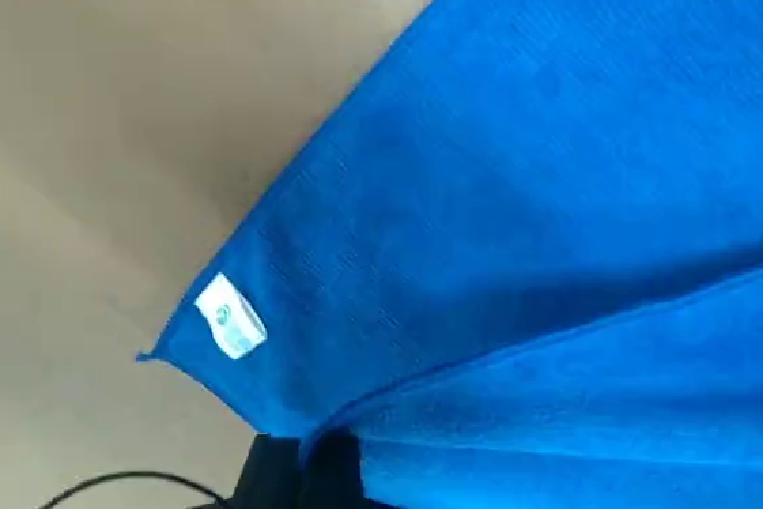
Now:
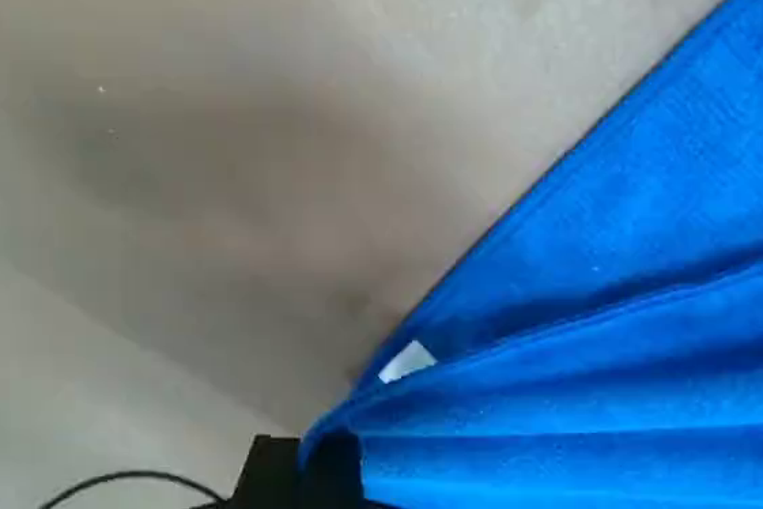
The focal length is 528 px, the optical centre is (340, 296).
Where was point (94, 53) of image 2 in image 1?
out of view
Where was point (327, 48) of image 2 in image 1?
[124, 23]
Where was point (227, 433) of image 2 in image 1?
[80, 347]
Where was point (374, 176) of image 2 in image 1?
[171, 130]
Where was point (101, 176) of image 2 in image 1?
out of view
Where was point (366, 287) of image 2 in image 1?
[175, 225]
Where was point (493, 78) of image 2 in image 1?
[251, 53]
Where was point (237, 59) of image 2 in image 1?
[59, 28]
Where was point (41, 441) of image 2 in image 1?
out of view
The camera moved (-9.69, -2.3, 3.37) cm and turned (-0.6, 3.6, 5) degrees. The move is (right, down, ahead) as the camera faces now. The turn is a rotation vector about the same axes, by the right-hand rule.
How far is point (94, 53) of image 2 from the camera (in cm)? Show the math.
Match in image 1: out of view, so can't triangulate
Estimated depth ≈ 15.8 cm
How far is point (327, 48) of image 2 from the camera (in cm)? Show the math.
Match in image 1: (124, 23)
Lens distortion: small
With the camera's turn undone = (124, 23) rotated by (0.6, -3.6, -5) degrees = (59, 30)
Parallax in x = 59 - 327 = -268 px
Pixels from centre = 59 - 340 = -281 px
Depth = (focal length × move right - pixels from centre × move ahead) / parallax = (528 × (-9.69) - (-281) × 3.37) / (-268) = (-5116.32 - (-946.97)) / (-268) = -4169.35 / (-268) = 15.6 cm
